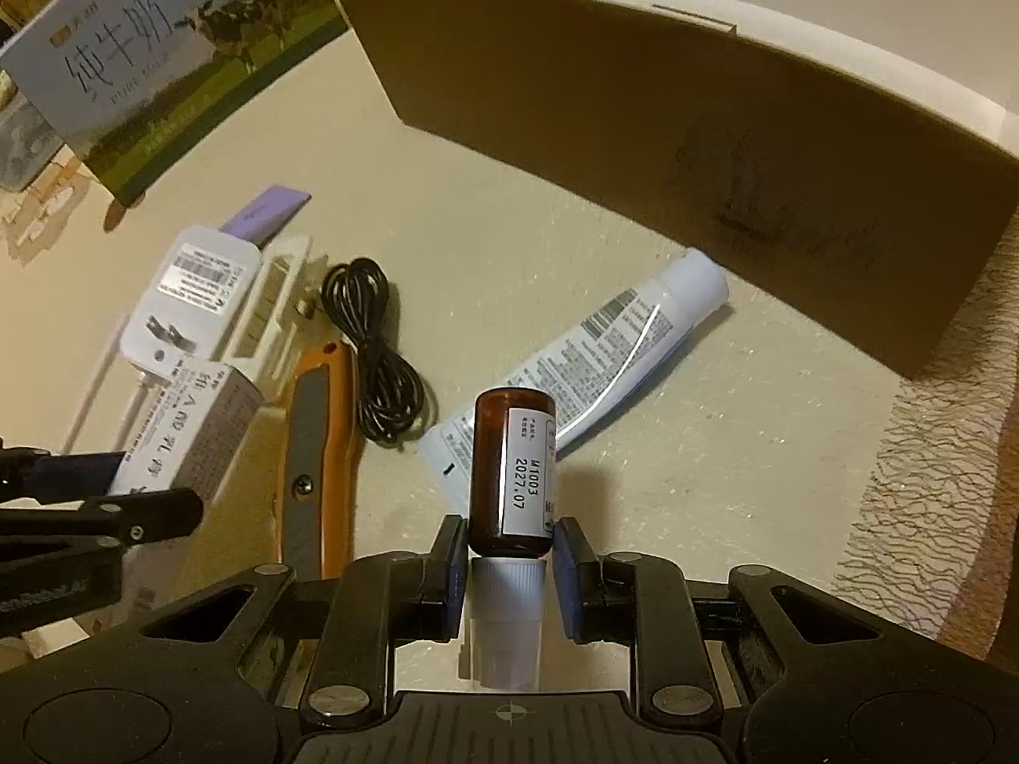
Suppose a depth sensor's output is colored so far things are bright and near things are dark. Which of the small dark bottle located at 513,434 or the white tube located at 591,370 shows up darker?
the small dark bottle
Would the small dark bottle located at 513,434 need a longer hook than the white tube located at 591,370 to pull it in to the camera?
no
